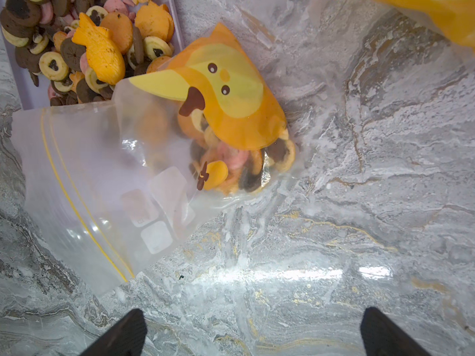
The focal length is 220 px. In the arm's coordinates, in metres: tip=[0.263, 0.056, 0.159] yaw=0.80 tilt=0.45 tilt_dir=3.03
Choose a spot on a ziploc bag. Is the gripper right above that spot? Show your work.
Ziploc bag: pixel (469, 21)
Where the gripper would land: (292, 229)
Gap right in the image ≈ 0.118 m
Gap up in the image ≈ 0.152 m
Image right, in the arm's axes = (cos(yaw), sin(yaw)) = (cos(0.80), sin(0.80)) = (0.697, 0.717)
Image up, in the arm's axes = (-sin(yaw), cos(yaw)) = (-0.717, 0.697)
Move = gap right × image right + gap up × image up = 0.118 × (0.697, 0.717) + 0.152 × (-0.717, 0.697) = (-0.027, 0.191) m
Goal = tip + move = (0.263, 0.056) + (-0.027, 0.191) = (0.236, 0.247) m
Distance to move = √((-0.027)² + 0.191²) = 0.193 m
Lined up (within 0.02 m)? 0.193 ≥ 0.02, so no
